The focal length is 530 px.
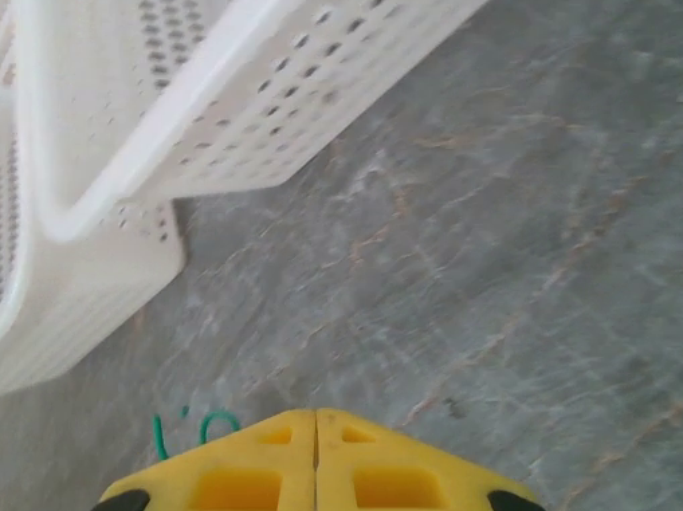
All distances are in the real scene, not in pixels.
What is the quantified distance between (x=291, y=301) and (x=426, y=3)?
5.64 inches

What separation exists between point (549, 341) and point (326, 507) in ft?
0.421

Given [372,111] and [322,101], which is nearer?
[322,101]

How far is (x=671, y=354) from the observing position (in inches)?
5.88

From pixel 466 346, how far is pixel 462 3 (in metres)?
0.121

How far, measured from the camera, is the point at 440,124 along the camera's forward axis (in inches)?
8.14

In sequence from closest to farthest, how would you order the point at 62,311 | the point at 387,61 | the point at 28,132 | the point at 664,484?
the point at 664,484, the point at 387,61, the point at 28,132, the point at 62,311

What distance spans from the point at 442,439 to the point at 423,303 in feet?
0.162

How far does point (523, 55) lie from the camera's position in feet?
0.611

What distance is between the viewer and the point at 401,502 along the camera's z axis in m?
0.075

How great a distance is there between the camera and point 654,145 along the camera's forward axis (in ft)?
0.515

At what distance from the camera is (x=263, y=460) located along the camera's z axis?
2.85 inches

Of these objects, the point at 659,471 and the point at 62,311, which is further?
the point at 62,311

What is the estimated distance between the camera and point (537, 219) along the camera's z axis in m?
0.178

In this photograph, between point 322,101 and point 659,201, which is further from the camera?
point 322,101

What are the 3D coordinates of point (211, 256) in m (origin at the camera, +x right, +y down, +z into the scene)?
(-0.076, 0.001, 0.302)

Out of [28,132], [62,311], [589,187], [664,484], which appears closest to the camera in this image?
[664,484]

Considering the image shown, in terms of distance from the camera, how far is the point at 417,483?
0.241 ft

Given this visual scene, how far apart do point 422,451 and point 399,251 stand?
5.59 inches

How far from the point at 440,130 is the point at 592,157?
5.9 centimetres

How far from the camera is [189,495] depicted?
0.214 ft

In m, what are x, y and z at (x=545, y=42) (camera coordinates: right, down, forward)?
(0.071, -0.074, 0.182)

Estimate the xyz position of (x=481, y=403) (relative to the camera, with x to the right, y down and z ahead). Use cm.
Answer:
(4.8, 5.1, 18.5)
